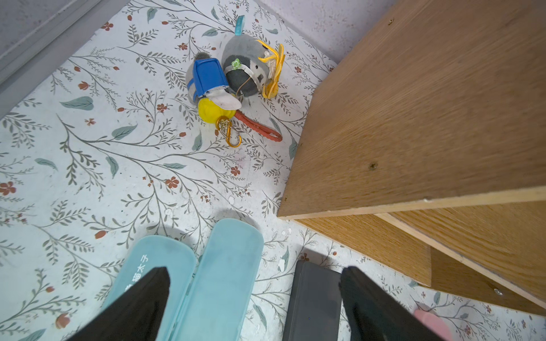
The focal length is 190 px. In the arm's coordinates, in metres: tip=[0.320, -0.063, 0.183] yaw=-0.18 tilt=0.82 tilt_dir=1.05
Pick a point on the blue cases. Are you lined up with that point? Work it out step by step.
Blue cases: pixel (225, 266)
Where the gripper would land, going straight down: (217, 249)
Gap right in the image ≈ 0.010 m
Gap up in the image ≈ -0.018 m
Image right, in the arm's axes = (cos(yaw), sin(yaw)) = (cos(-0.18), sin(-0.18)) = (0.984, -0.179)
Image up, in the arm's axes = (-sin(yaw), cos(yaw)) = (0.179, 0.984)
Move = gap right × image right + gap up × image up = 0.010 × (0.984, -0.179) + (-0.018) × (0.179, 0.984) = (0.007, -0.020) m
Goal = tip + move = (0.320, -0.063) + (0.007, -0.020) = (0.327, -0.083) m
Length of the move = √(0.007² + (-0.020)²) = 0.021 m
Lined up (within 0.02 m)? 0.021 ≥ 0.02, so no
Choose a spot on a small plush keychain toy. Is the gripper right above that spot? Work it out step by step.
Small plush keychain toy: pixel (236, 74)
Where the gripper would land, going straight down: (217, 249)
Gap right in the image ≈ 0.010 m
Gap up in the image ≈ 0.221 m
Image right, in the arm's axes = (cos(yaw), sin(yaw)) = (cos(-0.18), sin(-0.18)) = (0.984, -0.179)
Image up, in the arm's axes = (-sin(yaw), cos(yaw)) = (0.179, 0.984)
Move = gap right × image right + gap up × image up = 0.010 × (0.984, -0.179) + 0.221 × (0.179, 0.984) = (0.049, 0.216) m
Goal = tip + move = (0.320, -0.063) + (0.049, 0.216) = (0.369, 0.153) m
Length of the move = √(0.049² + 0.216²) = 0.221 m
Lined up (within 0.02 m)? 0.221 ≥ 0.02, so no
